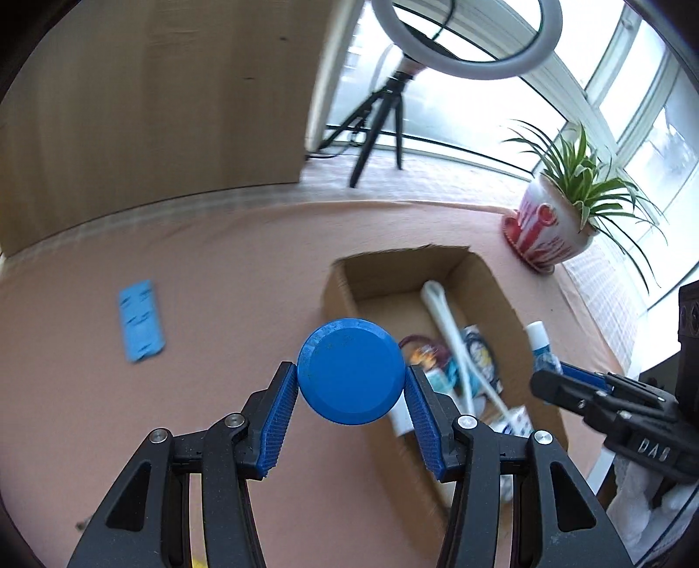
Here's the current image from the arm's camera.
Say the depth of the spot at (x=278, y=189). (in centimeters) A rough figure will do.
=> 35 centimeters
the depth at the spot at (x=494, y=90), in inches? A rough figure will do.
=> 19 inches
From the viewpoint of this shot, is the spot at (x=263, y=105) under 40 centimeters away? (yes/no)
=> yes
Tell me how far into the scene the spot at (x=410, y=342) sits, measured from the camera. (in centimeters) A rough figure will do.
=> 26 centimeters
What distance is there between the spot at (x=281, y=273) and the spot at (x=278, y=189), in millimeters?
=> 149 millimeters
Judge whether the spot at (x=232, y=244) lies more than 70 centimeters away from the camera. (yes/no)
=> no
